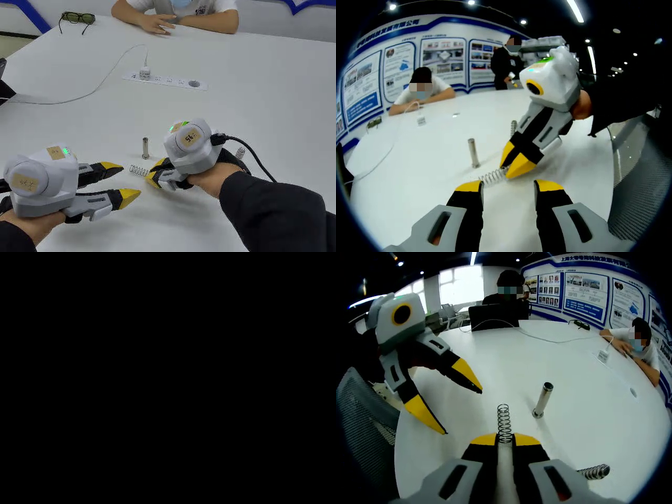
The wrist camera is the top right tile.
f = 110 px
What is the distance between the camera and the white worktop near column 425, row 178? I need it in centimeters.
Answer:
15.2
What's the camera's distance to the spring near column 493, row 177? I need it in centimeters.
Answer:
17.4
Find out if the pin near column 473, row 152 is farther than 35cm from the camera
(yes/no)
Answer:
no
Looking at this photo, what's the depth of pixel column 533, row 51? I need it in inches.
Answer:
97.0
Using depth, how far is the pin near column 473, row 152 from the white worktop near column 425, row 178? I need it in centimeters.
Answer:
11.2
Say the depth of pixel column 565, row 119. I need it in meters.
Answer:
0.131
